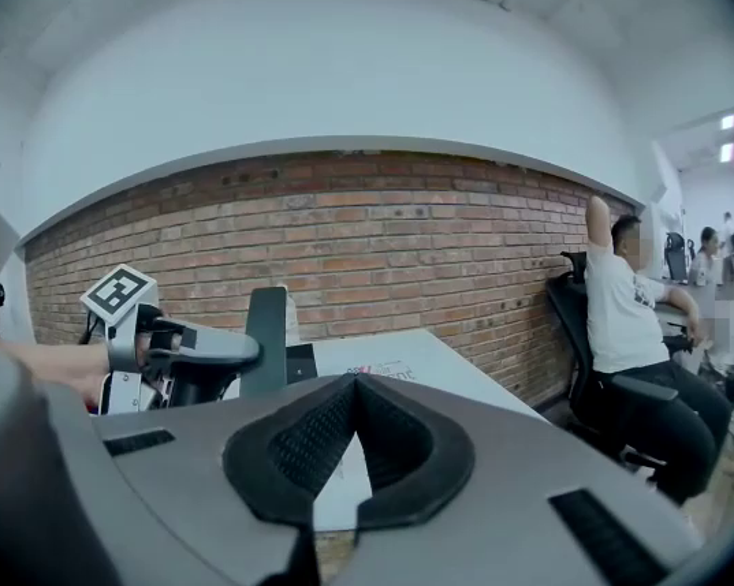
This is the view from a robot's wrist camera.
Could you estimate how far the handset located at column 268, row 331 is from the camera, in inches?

8.6 inches.

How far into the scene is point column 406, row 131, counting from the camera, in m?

0.559 metres.

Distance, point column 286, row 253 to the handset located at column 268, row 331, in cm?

54.6 centimetres.

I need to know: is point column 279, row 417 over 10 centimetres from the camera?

Nope.

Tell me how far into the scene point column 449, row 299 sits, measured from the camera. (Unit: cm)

81.8 centimetres.

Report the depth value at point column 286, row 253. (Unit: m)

0.699 metres.

